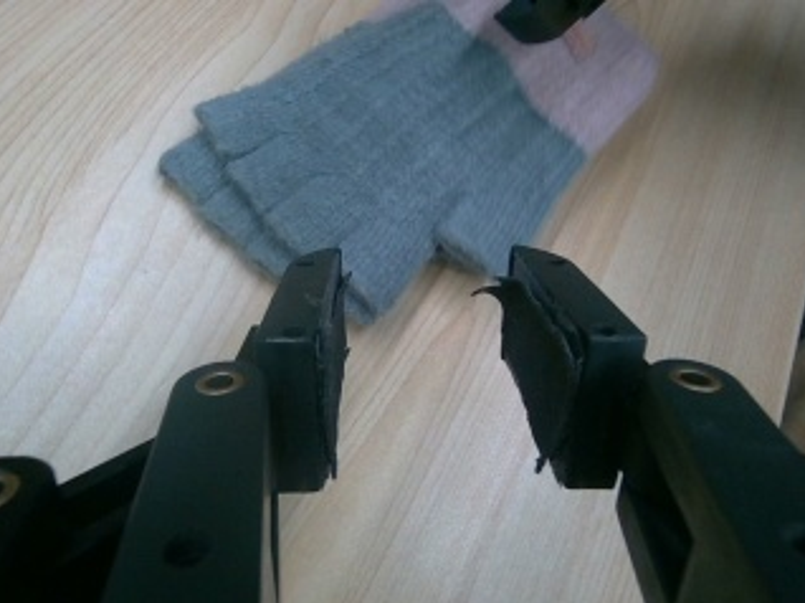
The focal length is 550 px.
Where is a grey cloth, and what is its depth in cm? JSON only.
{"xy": [388, 155], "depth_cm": 20.2}
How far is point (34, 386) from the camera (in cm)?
16.0
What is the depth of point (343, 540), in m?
0.16
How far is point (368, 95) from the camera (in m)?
0.21
